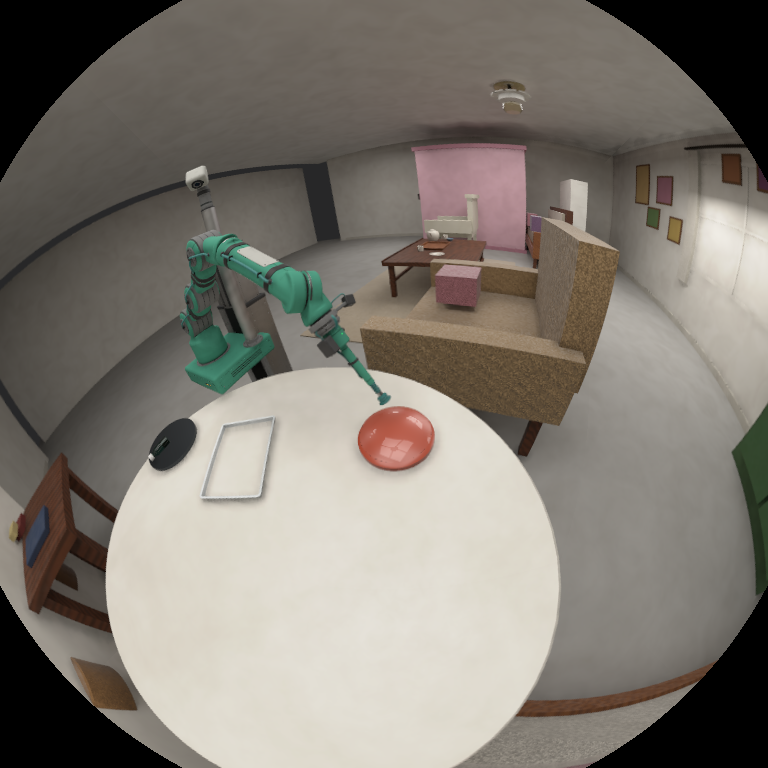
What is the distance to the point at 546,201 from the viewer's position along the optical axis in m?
4.87

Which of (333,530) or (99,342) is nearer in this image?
(333,530)

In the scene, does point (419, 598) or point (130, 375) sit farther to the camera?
point (130, 375)

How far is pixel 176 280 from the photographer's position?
4693 mm

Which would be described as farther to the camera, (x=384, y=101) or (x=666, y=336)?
(x=384, y=101)

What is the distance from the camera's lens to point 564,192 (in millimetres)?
3438

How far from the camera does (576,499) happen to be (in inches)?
40.44

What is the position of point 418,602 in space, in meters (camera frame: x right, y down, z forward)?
(0.059, 0.374, 0.335)

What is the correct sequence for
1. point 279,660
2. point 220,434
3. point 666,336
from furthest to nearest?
1. point 666,336
2. point 220,434
3. point 279,660

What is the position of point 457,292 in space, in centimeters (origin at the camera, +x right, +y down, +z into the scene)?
(43.6, -54.3, 144.6)

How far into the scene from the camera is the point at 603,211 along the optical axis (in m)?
4.15

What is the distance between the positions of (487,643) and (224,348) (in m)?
1.22

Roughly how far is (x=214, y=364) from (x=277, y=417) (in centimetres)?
41.8

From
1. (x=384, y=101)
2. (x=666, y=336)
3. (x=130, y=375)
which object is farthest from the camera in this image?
(x=130, y=375)

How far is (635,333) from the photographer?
208.0 cm

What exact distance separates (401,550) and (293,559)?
214 mm

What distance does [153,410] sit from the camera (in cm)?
210.5

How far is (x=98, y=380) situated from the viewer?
3.26 meters

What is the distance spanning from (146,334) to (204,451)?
638.7cm

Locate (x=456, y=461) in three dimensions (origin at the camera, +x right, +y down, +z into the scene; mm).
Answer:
(162, 173, 552)

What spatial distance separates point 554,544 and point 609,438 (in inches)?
57.09

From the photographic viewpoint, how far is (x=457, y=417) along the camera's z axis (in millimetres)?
650

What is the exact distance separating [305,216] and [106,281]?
7.18 meters
